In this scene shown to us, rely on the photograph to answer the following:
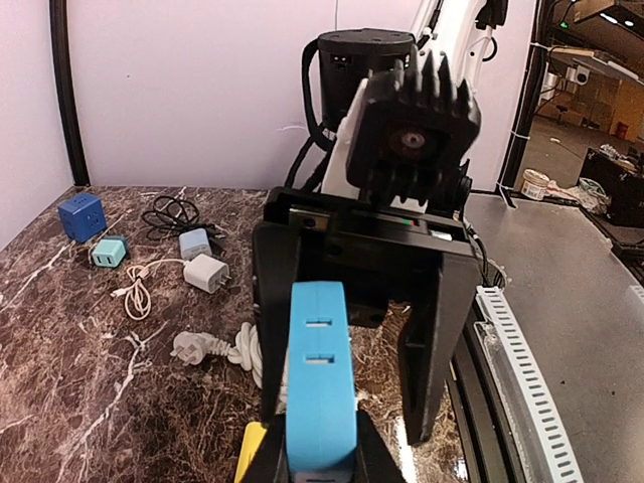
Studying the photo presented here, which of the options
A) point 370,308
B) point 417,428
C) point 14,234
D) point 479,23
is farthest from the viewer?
point 14,234

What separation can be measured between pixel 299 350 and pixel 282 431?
22mm

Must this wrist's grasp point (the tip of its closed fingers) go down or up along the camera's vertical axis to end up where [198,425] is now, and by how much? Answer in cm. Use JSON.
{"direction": "down", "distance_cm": 11.1}

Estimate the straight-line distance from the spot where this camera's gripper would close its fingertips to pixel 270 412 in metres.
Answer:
0.03

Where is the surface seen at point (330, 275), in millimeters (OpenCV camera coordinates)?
(8, 16, 171)

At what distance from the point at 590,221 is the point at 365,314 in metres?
0.82

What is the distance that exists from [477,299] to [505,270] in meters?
0.10

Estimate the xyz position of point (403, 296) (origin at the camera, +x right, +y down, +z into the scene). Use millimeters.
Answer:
(47, 28, 176)

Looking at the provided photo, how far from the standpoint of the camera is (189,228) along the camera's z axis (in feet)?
1.74

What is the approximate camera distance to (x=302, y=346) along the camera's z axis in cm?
8.8

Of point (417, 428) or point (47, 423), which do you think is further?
point (47, 423)

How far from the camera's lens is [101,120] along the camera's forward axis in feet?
2.16

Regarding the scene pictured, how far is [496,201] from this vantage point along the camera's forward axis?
27.39 inches

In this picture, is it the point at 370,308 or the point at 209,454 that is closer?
the point at 370,308

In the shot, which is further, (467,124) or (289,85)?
(289,85)

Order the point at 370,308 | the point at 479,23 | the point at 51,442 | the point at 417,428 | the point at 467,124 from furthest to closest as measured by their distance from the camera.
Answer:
the point at 479,23, the point at 51,442, the point at 370,308, the point at 417,428, the point at 467,124

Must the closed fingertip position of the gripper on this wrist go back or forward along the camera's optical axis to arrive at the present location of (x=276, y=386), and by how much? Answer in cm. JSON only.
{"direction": "forward", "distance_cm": 2.2}

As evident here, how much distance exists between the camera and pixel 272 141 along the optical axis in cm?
68.8

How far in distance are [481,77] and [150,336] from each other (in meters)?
0.73

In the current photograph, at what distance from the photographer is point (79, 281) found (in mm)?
411

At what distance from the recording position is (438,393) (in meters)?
0.11

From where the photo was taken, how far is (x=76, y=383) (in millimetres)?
282

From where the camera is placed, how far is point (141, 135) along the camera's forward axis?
0.68m

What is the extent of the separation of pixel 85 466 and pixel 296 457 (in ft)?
0.94

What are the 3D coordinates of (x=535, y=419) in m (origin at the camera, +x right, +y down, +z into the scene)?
(0.231, 0.183, 0.275)

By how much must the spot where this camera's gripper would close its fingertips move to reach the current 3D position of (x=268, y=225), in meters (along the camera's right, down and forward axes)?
(-0.021, -0.061, 0.051)

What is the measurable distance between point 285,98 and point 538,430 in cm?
66.8
